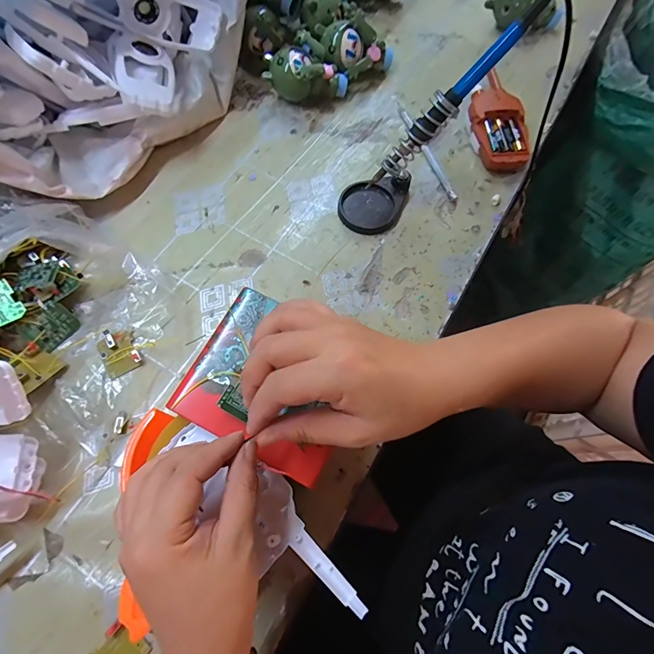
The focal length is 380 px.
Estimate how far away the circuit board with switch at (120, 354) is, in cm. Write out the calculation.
Opposite edges: (106, 330), (126, 374)
True size ≈ 4.6 cm
Size in the image = √((126 - 106)² + (374 - 330)²) = 48 px
Distance from the camera = focal length × true size / size in the image = 380 × 4.6 / 48 = 36.4 cm
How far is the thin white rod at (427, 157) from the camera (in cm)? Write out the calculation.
Opposite edges: (397, 105), (456, 203)
True size ≈ 14.0 cm
Size in the image = √((456 - 397)² + (203 - 105)²) = 114 px
Distance from the camera = focal length × true size / size in the image = 380 × 14.0 / 114 = 46.7 cm
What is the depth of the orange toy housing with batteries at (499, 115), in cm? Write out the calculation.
Opposite edges: (490, 70), (508, 174)
True size ≈ 13.1 cm
Size in the image = √((508 - 490)² + (174 - 70)²) = 106 px
Distance from the camera = focal length × true size / size in the image = 380 × 13.1 / 106 = 47.0 cm
